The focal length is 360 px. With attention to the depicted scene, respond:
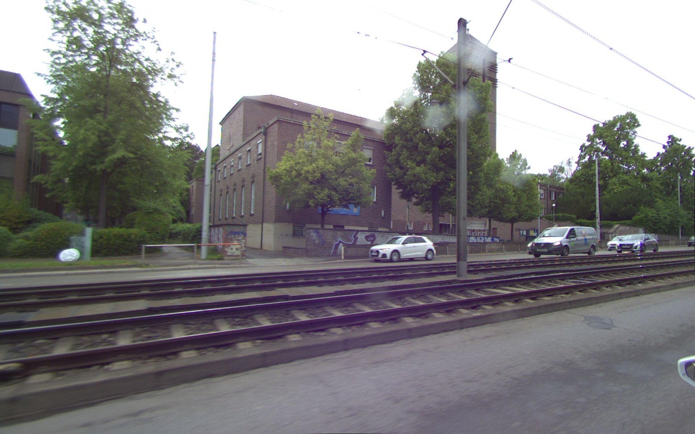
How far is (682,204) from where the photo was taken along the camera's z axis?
5673 cm

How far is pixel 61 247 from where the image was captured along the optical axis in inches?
618

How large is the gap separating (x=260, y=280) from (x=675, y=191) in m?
72.5

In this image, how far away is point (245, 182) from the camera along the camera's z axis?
107ft

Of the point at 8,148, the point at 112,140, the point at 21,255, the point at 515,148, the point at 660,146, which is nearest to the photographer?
the point at 21,255

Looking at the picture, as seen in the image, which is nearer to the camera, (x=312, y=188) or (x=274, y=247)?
(x=312, y=188)

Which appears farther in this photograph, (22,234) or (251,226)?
(251,226)

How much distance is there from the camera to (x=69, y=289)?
7.71 m

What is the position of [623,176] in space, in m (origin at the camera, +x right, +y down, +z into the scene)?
(41.11, -6.24, 53.65)

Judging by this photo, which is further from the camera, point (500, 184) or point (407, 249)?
point (500, 184)

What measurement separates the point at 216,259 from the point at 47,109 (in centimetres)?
1342

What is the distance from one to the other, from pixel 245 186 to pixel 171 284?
82.0 feet

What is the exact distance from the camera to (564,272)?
11449 mm

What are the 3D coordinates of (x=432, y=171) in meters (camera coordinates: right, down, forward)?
(6.36, -3.62, 27.74)

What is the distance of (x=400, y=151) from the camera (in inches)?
1148

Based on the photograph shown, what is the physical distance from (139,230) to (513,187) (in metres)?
41.2

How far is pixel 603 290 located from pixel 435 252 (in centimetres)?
1306

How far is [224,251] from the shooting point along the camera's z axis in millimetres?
18655

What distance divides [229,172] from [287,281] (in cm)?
3173

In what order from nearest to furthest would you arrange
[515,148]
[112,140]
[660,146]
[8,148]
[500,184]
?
[112,140]
[8,148]
[500,184]
[515,148]
[660,146]

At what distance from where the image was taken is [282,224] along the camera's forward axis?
26.8 m

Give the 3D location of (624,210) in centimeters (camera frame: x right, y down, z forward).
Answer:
(3938, -123, 5120)

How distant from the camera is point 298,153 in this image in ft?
74.5
